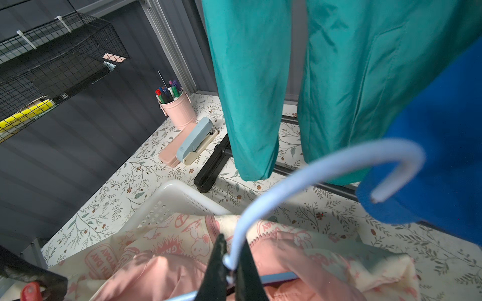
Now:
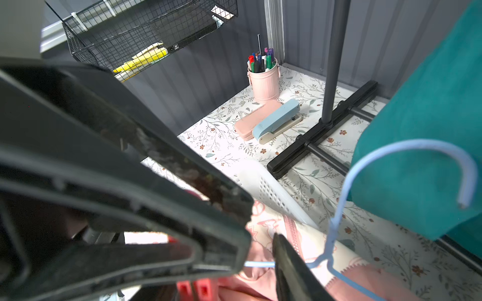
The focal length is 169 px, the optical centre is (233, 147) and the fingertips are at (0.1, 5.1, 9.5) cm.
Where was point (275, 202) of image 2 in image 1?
[201, 210]
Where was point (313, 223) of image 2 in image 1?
[229, 211]
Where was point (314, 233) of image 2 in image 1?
[230, 218]
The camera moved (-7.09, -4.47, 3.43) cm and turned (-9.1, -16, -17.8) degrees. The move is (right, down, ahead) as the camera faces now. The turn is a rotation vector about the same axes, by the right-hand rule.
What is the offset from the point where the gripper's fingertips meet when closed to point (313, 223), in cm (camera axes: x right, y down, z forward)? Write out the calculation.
Same point in image 1: (229, 211)
Lens distortion: small
Corrected for the turn = (229, 211) rotated by (9.1, 16, 17.8) degrees = (260, 186)
Disparity in x = 260 - 313 = -53 px
Pixels from centre = 260 - 233 = 27 px
Depth = (focal length · move right - pixels from centre · move ahead) / disparity = (169 · (-7.09) - 27 · 3.43) / (-53) = (-1198.21 - 92.61) / (-53) = -1290.82 / (-53) = 24.4 cm
Right of the camera ≈ 11.5 cm
Down from the camera ≈ 10.2 cm
Offset = (right, down, depth) - fingertips = (11.5, 10.2, 24.4) - (0.1, 5.1, 9.5) = (11.4, 5.1, 14.9) cm
Is that point where the fingertips would close? no
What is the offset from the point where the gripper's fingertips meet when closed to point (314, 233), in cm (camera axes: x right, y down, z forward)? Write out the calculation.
Same point in image 1: (230, 218)
Lens distortion: small
Corrected for the turn = (230, 218) rotated by (9.1, 16, 17.8) degrees = (259, 192)
Disparity in x = 259 - 314 = -55 px
Pixels from centre = 259 - 233 = 26 px
Depth = (focal length · move right - pixels from centre · move ahead) / disparity = (169 · (-7.09) - 26 · 3.43) / (-55) = (-1198.21 - 89.18) / (-55) = -1287.39 / (-55) = 23.4 cm
Right of the camera ≈ 11.2 cm
Down from the camera ≈ 11.1 cm
Offset = (right, down, depth) - fingertips = (11.2, 11.1, 23.4) - (0.1, 5.1, 9.5) = (11.1, 6.0, 13.9) cm
Is that point where the fingertips would close? no
